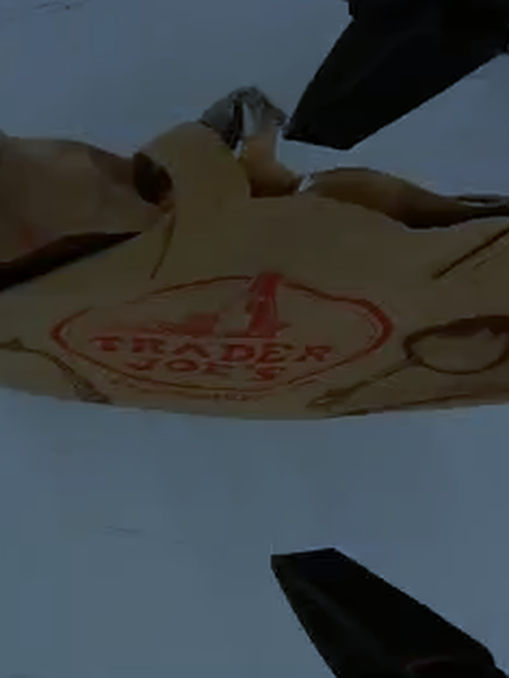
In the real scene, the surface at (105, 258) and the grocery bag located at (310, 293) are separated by 11.6cm, point to point.
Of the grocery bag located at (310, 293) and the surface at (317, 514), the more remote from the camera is the surface at (317, 514).
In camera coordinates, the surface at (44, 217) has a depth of 12.7cm.
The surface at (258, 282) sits 21.5cm from the camera.
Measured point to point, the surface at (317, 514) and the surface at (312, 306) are 35.9cm apart.
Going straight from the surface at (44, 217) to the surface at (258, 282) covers 10.4cm.
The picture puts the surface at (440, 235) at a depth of 17.7cm.
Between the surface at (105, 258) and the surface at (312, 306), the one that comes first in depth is the surface at (105, 258).
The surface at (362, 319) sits 26.5cm from the camera.
